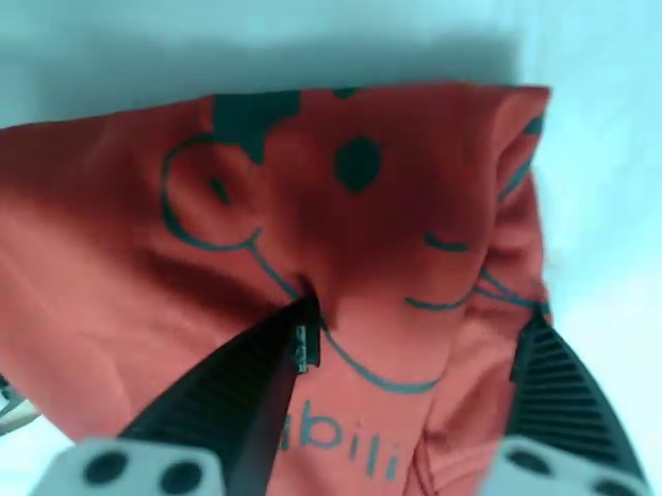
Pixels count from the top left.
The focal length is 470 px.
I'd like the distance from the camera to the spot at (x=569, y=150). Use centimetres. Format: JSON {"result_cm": 11}
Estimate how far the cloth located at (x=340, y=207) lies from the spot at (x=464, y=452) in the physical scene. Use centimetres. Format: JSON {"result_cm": 8}
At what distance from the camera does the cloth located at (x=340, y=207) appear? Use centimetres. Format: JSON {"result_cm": 12}
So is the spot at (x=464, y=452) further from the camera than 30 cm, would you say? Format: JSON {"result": false}
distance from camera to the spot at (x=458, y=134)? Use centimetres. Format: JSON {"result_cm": 11}
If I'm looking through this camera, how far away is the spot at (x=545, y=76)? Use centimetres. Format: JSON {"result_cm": 11}
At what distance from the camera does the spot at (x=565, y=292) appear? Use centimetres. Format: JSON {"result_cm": 13}
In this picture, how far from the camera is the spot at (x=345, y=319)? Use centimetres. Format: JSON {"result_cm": 12}
